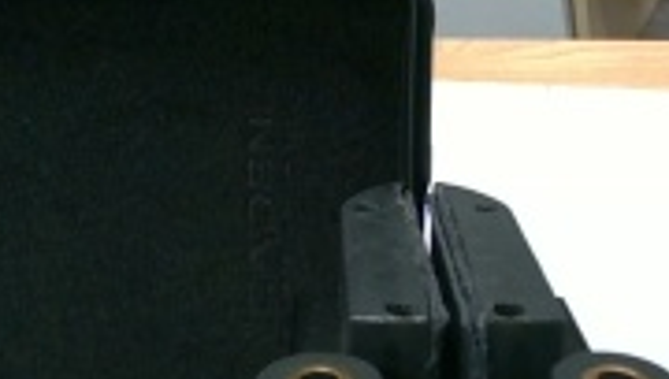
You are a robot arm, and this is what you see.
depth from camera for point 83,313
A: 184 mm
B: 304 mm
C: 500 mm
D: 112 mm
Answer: D
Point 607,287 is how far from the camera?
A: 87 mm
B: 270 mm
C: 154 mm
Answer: B
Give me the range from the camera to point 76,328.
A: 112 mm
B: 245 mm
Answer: A
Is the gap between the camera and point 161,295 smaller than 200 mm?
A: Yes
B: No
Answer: A
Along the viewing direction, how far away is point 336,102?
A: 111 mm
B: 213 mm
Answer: A
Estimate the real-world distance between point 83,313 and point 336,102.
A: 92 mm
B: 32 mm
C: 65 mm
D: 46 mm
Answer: D
